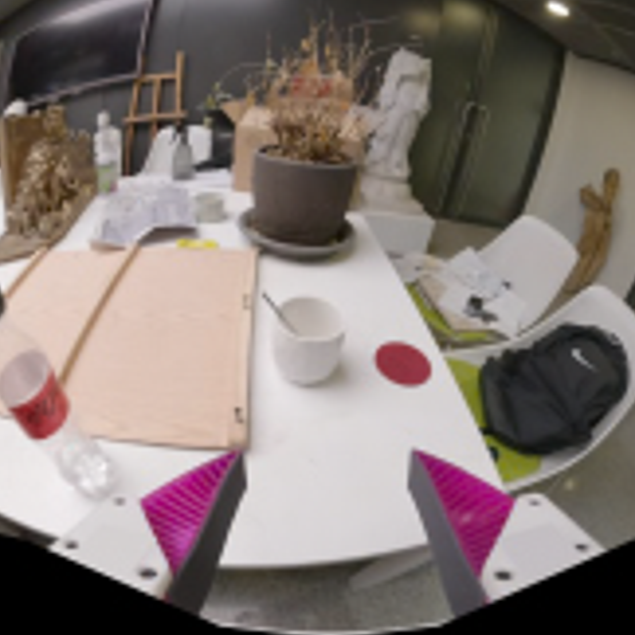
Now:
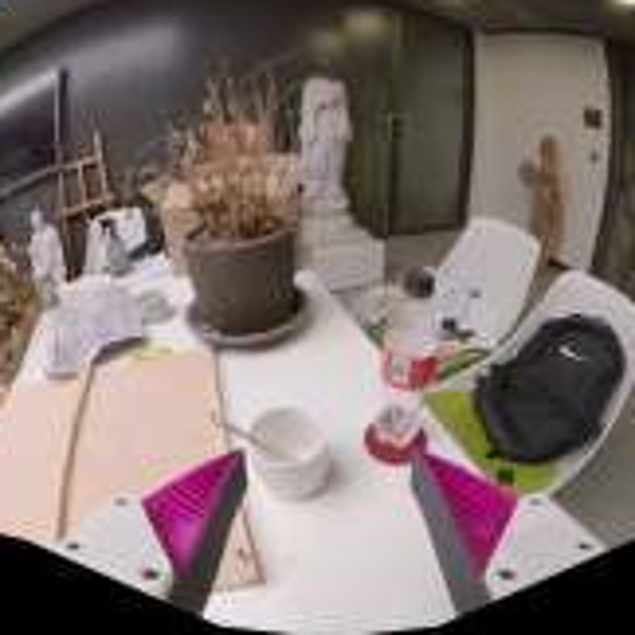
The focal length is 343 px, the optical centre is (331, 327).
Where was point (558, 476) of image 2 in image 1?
[540, 470]
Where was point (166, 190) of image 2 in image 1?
[245, 111]
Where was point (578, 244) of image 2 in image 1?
[617, 278]
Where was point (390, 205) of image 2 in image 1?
[448, 188]
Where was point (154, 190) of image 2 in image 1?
[234, 109]
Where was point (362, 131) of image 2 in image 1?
[439, 111]
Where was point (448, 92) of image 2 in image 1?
[530, 98]
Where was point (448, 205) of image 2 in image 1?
[504, 206]
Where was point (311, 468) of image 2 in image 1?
[323, 357]
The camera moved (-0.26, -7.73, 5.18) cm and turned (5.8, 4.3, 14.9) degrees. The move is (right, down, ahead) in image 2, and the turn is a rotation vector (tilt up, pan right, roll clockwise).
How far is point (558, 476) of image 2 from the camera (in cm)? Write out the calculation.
In image 1: (540, 470)
Lens distortion: too large to triangulate
Estimated depth ≈ 66.5 cm
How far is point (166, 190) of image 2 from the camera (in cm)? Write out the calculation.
In image 1: (245, 111)
Lens distortion: too large to triangulate
Estimated depth ≈ 83.6 cm
